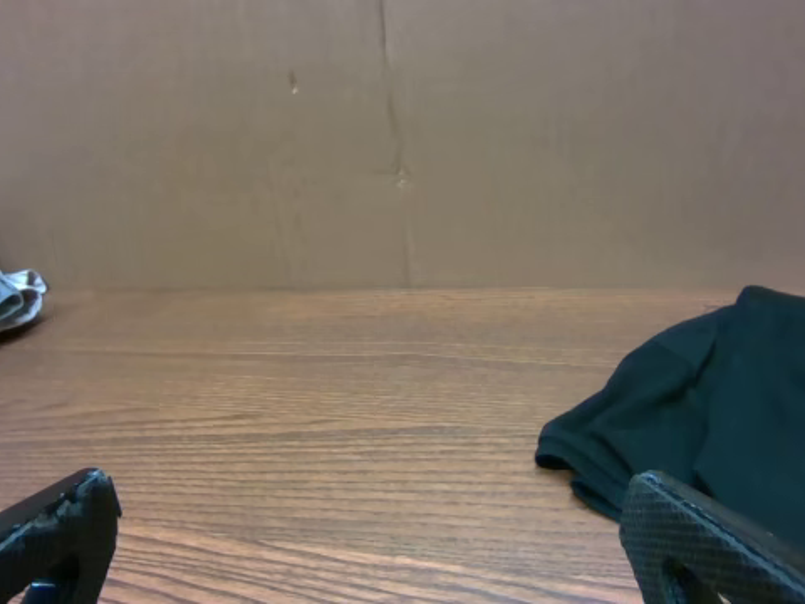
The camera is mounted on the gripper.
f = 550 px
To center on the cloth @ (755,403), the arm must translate right.
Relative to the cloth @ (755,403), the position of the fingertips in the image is lower.
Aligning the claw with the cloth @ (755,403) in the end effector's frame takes 10.7 inches to the right and 6.0 inches down.
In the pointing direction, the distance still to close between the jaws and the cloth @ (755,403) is 9.7 inches.
